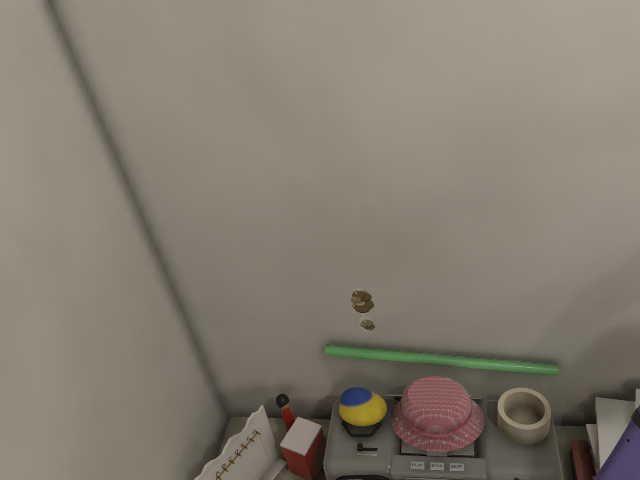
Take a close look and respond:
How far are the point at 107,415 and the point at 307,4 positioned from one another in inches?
29.08

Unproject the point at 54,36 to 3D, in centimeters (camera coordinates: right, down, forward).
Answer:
(-41.0, -31.4, 91.4)

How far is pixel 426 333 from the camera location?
3.970 ft

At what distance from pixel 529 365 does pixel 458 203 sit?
1.356 ft

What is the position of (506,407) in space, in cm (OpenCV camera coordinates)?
(36.9, 33.1, 117.2)

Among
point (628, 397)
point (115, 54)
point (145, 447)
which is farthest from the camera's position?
point (628, 397)

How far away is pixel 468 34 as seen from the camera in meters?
0.835

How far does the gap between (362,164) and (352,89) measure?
5.24 inches

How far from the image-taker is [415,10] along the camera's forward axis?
82.7 cm

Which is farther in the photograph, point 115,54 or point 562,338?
point 562,338

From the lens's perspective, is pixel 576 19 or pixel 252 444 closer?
pixel 576 19

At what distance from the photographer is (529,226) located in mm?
1014

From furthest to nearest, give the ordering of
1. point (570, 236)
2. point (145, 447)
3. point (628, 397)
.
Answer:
point (628, 397)
point (145, 447)
point (570, 236)

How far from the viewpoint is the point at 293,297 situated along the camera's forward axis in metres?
1.207

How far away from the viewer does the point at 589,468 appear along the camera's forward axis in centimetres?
116.5

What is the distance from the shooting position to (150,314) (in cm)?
115.9

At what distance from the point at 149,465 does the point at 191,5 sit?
0.829m

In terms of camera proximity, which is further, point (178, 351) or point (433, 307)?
point (178, 351)

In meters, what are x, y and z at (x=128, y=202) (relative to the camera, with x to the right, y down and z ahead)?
(-0.355, -0.070, 1.099)

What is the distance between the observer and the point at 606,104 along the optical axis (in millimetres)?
865

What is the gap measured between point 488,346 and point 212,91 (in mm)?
733

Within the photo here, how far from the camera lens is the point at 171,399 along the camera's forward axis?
122.7cm

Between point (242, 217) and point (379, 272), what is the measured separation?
0.916ft
